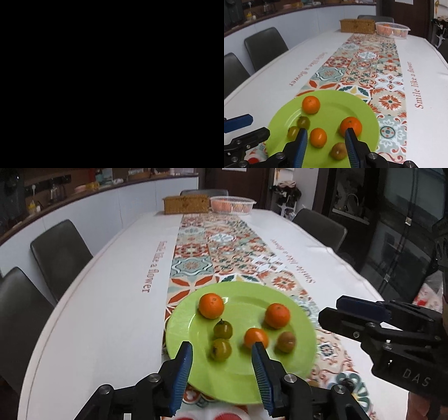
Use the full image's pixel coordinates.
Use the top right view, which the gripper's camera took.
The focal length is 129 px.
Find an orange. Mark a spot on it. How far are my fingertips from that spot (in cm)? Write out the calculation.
Where the fingertips would meet: at (327, 131), depth ≈ 12.9 cm
Orange: at (318, 137), depth ≈ 20.7 cm
Ahead = object depth − fingertip depth = 20.7 − 12.9 = 7.8 cm
Right of the fingertips ≈ -1.4 cm
Down from the fingertips ≈ 3.2 cm
Distance = √(ahead² + right² + down²) = √(7.8² + (-1.4)² + 3.2²) = 8.5 cm
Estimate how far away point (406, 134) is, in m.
0.213
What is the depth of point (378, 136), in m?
0.200
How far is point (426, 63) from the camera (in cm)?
42.4
